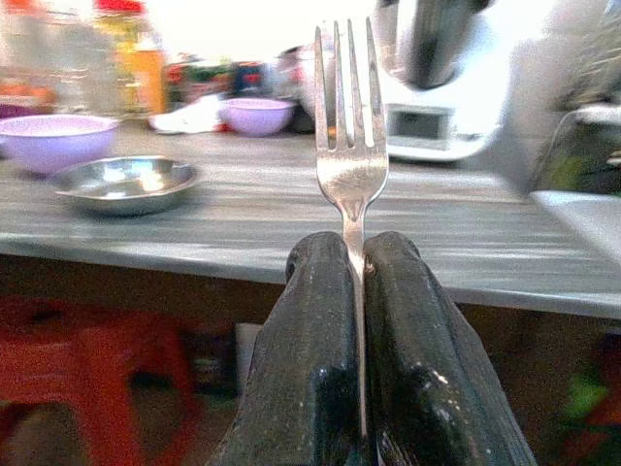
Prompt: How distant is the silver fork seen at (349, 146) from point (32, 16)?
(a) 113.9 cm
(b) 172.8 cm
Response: a

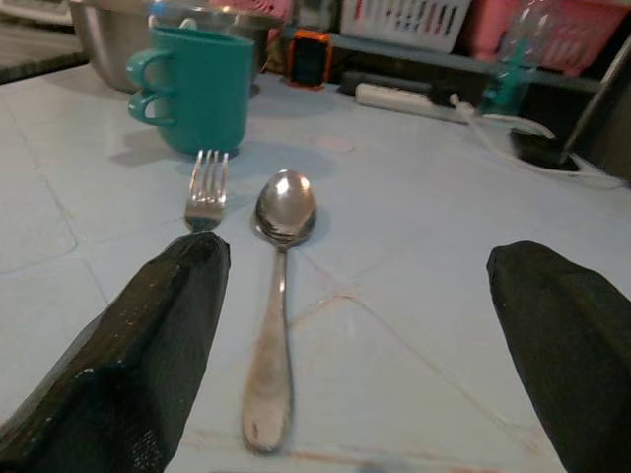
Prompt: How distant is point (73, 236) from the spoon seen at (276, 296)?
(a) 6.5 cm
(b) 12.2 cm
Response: b

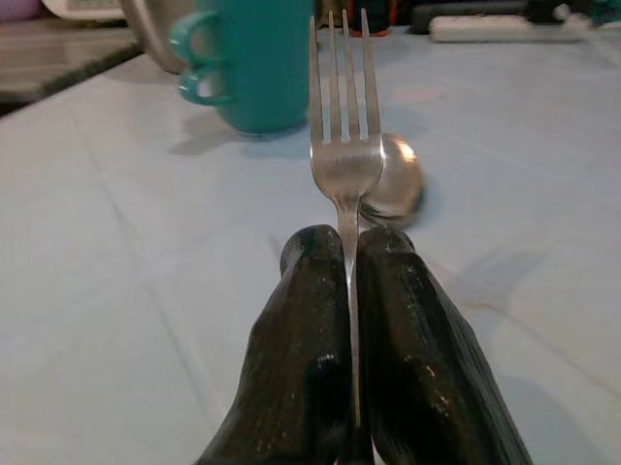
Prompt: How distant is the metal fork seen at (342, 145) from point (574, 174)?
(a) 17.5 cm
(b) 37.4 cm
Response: a

